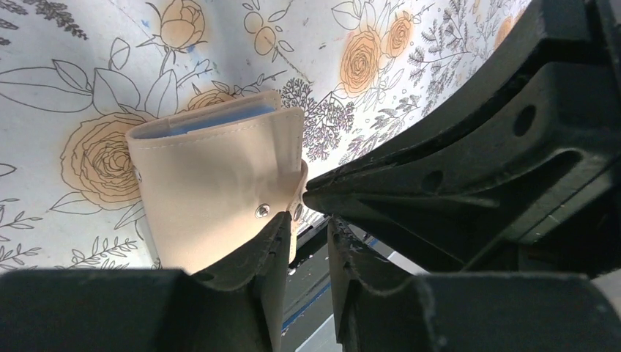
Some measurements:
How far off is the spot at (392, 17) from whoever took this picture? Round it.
20 cm

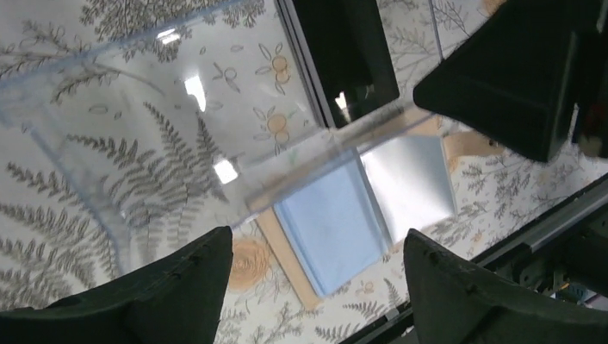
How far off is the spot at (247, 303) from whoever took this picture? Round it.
26 cm

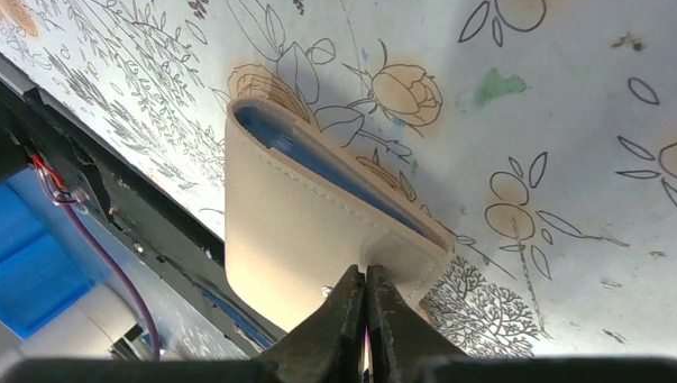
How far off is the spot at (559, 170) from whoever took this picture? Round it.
10 cm

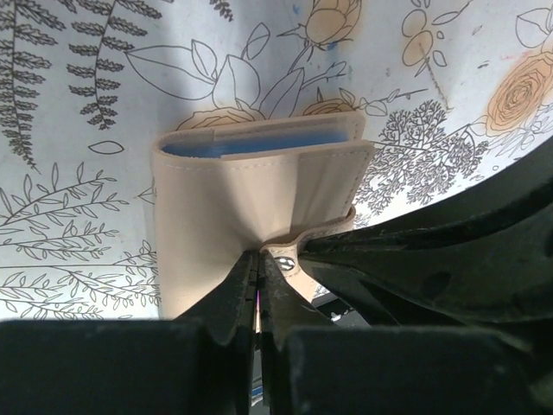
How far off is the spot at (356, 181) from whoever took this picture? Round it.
14 cm

